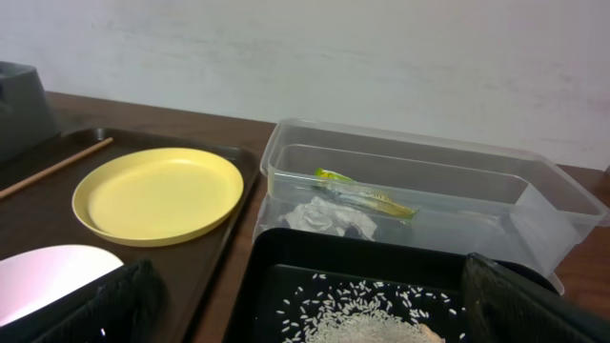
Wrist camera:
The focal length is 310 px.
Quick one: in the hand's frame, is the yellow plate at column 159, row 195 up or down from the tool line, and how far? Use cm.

You'd move 11.2 centimetres down.

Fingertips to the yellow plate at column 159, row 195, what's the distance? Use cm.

It measures 32.8 centimetres.

